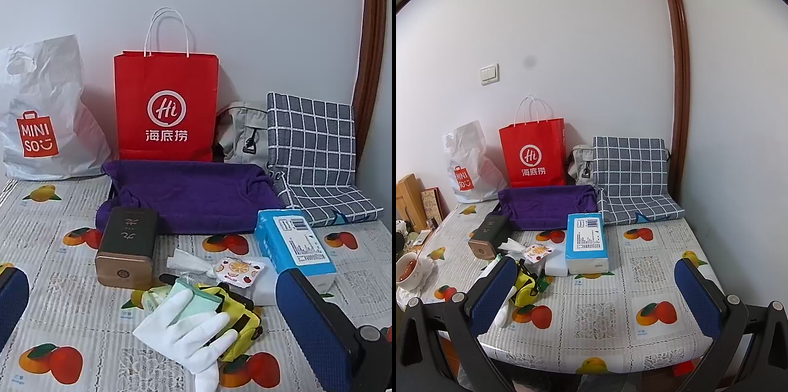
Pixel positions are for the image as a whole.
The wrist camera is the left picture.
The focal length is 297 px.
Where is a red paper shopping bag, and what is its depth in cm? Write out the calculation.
Location: (165, 107)
Opposite edges: (114, 83), (216, 85)
Size in pixels = sqrt((216 - 114)^2 + (85 - 83)^2) = 102 px
Physical size ≈ 22.4 cm
Distance = focal length * physical size / size in pixels = 297 * 22.4 / 102 = 65.2 cm
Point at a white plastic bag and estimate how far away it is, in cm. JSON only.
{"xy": [43, 121], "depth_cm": 55.7}
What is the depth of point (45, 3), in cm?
60.5
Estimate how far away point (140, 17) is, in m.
0.640
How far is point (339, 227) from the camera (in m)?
0.536
